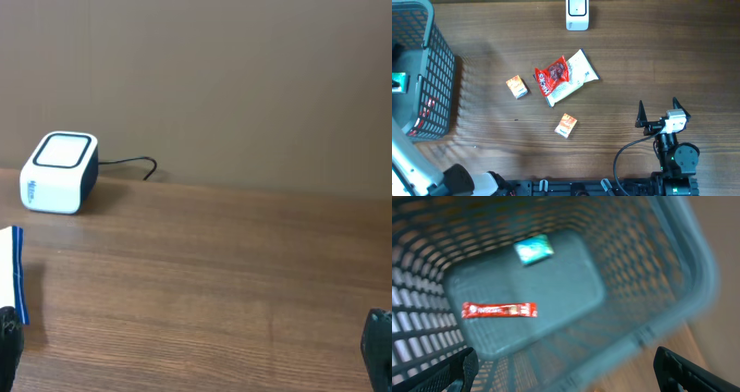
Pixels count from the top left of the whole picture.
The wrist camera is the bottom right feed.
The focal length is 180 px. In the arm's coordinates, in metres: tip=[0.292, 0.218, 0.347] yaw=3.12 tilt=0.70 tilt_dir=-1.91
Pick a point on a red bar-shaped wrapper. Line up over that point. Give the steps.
Red bar-shaped wrapper: at (498, 309)
Spot straight below the gripper: (527, 336)
Gap right in the image ≈ -0.067 m
Gap up in the image ≈ 0.058 m
Image right, in the arm's axes = (cos(yaw), sin(yaw)) = (cos(3.12), sin(3.12)) = (-1.000, 0.022)
Image up, in the arm's axes = (-sin(yaw), cos(yaw)) = (-0.022, -1.000)
Move = gap right × image right + gap up × image up = -0.067 × (-1.000, 0.022) + 0.058 × (-0.022, -1.000) = (0.066, -0.059) m
Goal = tip + move = (0.292, 0.218) + (0.066, -0.059) = (0.358, 0.159) m
Length of the move = √(0.066² + (-0.059)²) = 0.089 m
Lined up to begin with (within 0.02 m)? 0.089 ≥ 0.02, so no
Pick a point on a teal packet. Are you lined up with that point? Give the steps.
Teal packet: at (533, 249)
Spot straight below the gripper: (527, 336)
Gap right in the image ≈ 0.000 m
Gap up in the image ≈ 0.202 m
Image right, in the arm's axes = (cos(yaw), sin(yaw)) = (cos(3.12), sin(3.12)) = (-1.000, 0.022)
Image up, in the arm's axes = (-sin(yaw), cos(yaw)) = (-0.022, -1.000)
Move = gap right × image right + gap up × image up = 0.000 × (-1.000, 0.022) + 0.202 × (-0.022, -1.000) = (-0.004, -0.202) m
Goal = tip + move = (0.292, 0.218) + (-0.004, -0.202) = (0.288, 0.016) m
Length of the move = √((-0.004)² + (-0.202)²) = 0.202 m
Lined up (within 0.02 m)? 0.202 ≥ 0.02, so no
